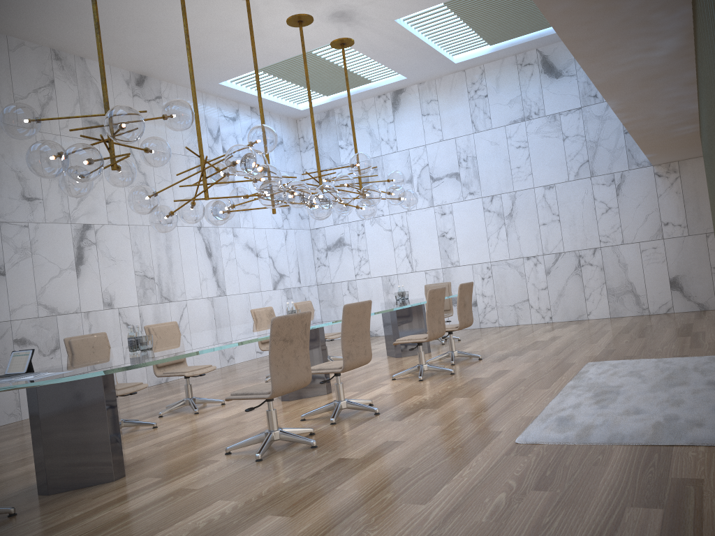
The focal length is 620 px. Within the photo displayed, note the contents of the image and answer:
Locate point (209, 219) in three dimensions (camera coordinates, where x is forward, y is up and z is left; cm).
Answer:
(661, 52, 158)

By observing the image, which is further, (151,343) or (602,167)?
(602,167)

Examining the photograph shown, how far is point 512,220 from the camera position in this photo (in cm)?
1162

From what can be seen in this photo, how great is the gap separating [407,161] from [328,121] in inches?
84.0

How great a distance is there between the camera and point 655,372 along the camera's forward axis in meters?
5.59

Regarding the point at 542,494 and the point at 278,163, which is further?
the point at 278,163

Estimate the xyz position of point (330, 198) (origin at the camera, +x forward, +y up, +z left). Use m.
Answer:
(6.83, 0.77, 0.30)

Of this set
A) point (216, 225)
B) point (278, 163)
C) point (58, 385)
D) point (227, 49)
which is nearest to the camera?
point (58, 385)

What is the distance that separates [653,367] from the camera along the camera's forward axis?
5823mm

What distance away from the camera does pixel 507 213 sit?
38.3ft

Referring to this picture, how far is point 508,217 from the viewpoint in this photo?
11.7 m

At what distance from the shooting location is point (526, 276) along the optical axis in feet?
37.9

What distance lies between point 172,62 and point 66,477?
7.32 m

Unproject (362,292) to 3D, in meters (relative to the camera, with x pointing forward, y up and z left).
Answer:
(13.28, -0.52, -0.10)

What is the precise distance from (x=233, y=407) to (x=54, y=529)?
3251 mm

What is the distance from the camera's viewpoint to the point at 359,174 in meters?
7.42

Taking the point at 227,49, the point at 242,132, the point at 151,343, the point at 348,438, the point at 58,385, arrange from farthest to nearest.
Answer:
the point at 242,132, the point at 227,49, the point at 151,343, the point at 348,438, the point at 58,385

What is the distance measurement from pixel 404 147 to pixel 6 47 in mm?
7184

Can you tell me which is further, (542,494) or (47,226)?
(47,226)

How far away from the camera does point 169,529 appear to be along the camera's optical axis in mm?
3245

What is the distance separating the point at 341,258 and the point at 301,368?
8.87 m

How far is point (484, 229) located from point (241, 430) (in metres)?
7.64

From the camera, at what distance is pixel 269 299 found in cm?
1227
